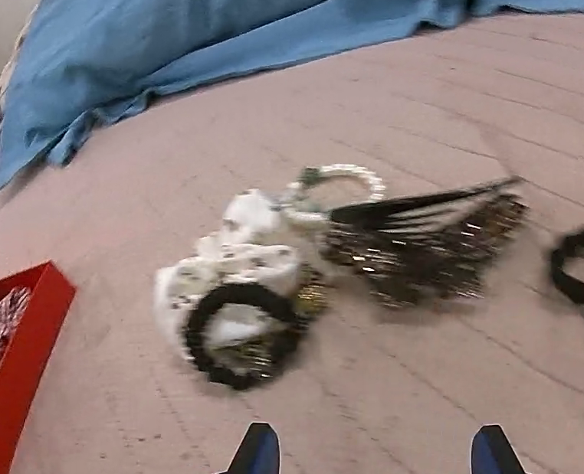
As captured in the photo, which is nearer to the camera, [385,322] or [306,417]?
[306,417]

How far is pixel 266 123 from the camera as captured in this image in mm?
417

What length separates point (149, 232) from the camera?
37.1 cm

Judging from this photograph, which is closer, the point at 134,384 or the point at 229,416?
the point at 229,416

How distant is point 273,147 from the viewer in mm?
380

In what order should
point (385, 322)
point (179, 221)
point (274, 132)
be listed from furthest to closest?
point (274, 132) > point (179, 221) > point (385, 322)

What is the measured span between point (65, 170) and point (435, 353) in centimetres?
55.7

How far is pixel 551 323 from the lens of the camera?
0.18 meters

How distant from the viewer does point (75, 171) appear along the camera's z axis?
0.56 metres

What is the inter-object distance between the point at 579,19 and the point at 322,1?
285mm

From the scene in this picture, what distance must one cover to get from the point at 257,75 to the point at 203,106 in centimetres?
7.0

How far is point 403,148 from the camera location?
0.31 meters

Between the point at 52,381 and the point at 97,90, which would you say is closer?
the point at 52,381

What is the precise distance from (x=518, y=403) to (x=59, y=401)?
28.0 cm

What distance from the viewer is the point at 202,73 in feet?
1.89

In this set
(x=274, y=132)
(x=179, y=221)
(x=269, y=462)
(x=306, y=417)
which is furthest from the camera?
(x=274, y=132)

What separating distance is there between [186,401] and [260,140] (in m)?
0.24

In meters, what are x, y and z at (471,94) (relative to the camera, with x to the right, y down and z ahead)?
(0.131, -0.112, 0.328)

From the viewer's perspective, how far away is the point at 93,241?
406 mm

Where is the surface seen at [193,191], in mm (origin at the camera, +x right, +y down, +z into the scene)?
(-82, -39, 385)

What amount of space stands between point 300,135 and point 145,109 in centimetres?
32.4

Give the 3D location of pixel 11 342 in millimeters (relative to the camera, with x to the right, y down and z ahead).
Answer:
(-203, 65, 288)

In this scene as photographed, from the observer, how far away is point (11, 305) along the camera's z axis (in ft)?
1.09
